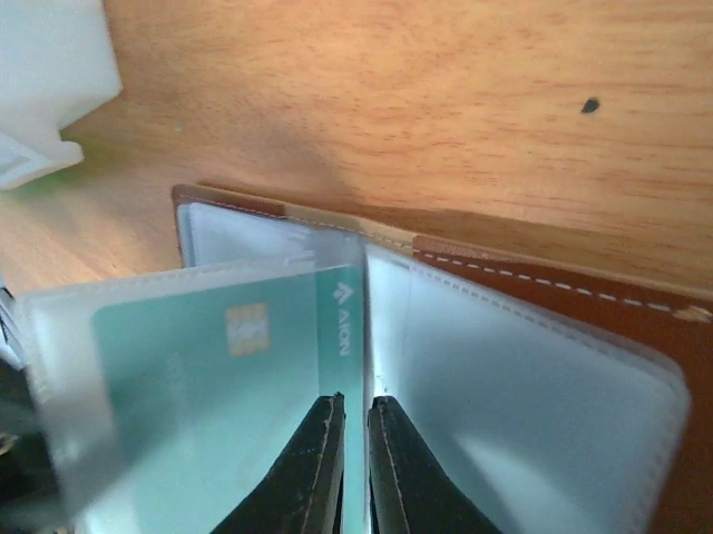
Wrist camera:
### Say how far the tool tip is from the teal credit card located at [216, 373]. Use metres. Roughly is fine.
0.03m

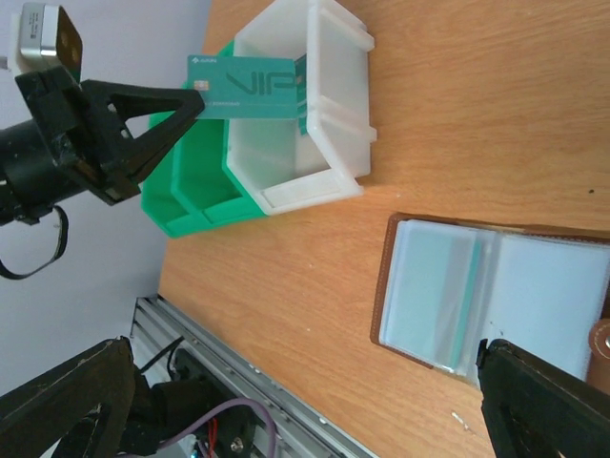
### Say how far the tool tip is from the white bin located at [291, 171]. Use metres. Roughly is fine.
0.32m

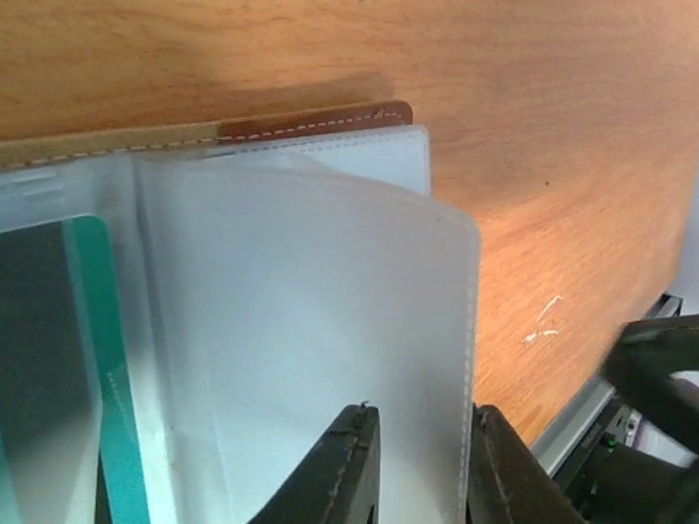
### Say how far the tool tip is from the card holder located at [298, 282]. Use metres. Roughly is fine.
0.03m

